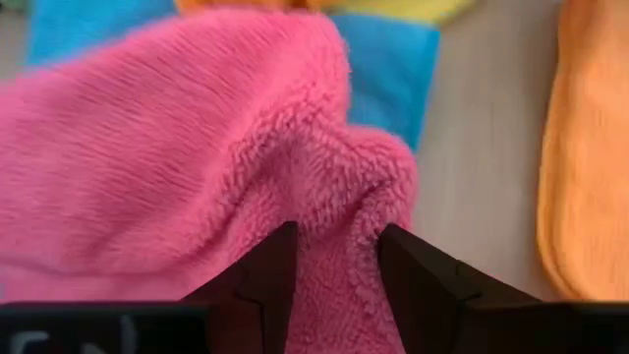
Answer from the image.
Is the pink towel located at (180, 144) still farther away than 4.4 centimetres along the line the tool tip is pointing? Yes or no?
No.
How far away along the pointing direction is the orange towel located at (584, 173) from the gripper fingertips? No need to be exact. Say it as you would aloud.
Three centimetres.
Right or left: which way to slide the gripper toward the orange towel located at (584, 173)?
Right.
